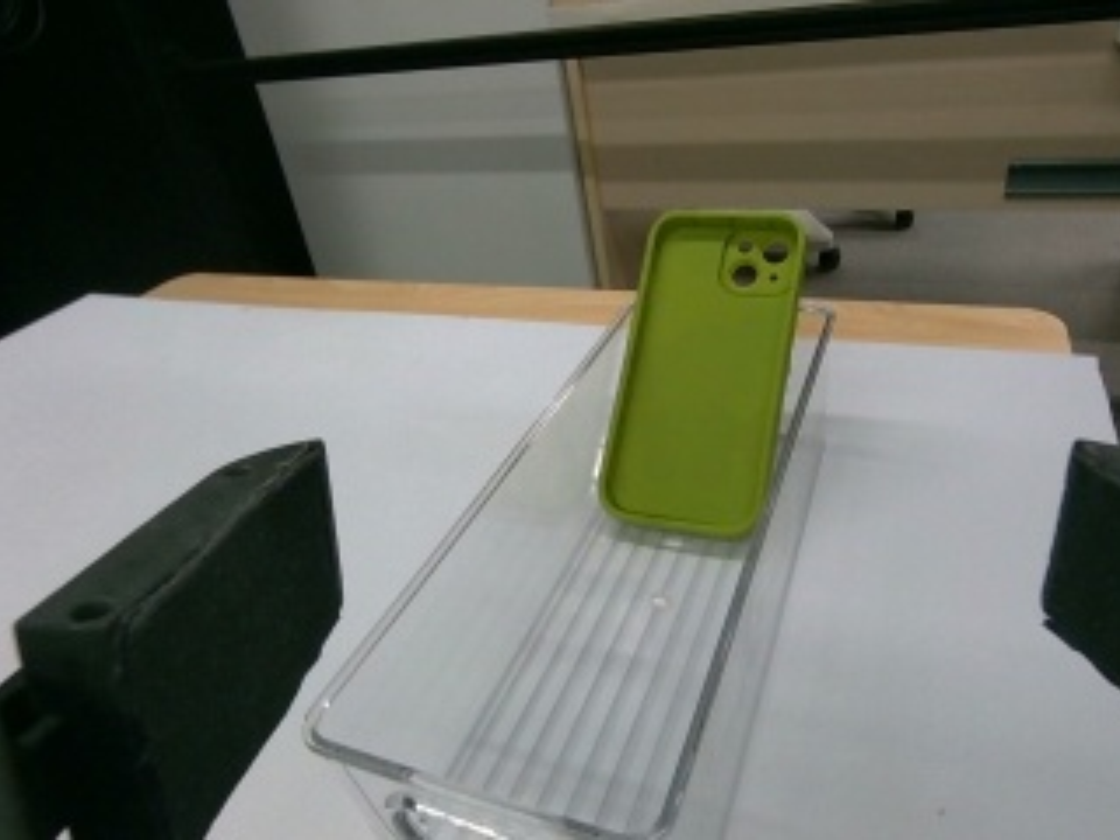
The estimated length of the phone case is 153mm.
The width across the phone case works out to 76mm.
